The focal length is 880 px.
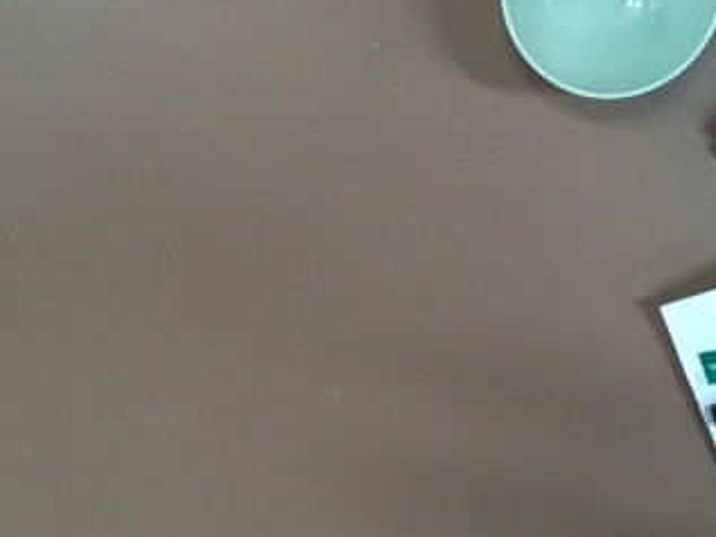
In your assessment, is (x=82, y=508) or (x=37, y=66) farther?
(x=82, y=508)

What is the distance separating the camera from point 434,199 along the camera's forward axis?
536mm

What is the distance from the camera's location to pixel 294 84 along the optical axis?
0.521 metres

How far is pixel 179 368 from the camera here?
552 mm

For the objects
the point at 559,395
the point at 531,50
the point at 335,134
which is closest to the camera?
the point at 531,50

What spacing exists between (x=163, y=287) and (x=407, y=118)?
0.182 m

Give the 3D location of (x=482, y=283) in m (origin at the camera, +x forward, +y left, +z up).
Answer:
(0.546, -0.077, -0.009)

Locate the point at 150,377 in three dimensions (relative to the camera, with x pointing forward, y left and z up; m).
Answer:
(0.552, 0.132, -0.070)

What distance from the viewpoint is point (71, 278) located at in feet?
1.768

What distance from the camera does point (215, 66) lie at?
0.518 m

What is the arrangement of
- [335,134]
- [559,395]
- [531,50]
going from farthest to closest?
[559,395] → [335,134] → [531,50]

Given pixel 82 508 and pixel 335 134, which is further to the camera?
pixel 82 508

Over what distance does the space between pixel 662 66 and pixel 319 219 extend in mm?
214

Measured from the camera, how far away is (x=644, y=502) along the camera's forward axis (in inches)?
22.72

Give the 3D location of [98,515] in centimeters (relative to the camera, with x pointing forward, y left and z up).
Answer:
(56.9, 17.1, -16.3)

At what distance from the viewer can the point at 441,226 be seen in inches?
21.22

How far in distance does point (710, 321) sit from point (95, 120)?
0.396m

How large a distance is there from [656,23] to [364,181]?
0.188 m

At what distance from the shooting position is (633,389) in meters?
0.562

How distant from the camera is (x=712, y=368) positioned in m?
0.554

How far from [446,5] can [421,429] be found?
262mm

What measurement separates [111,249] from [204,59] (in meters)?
0.128
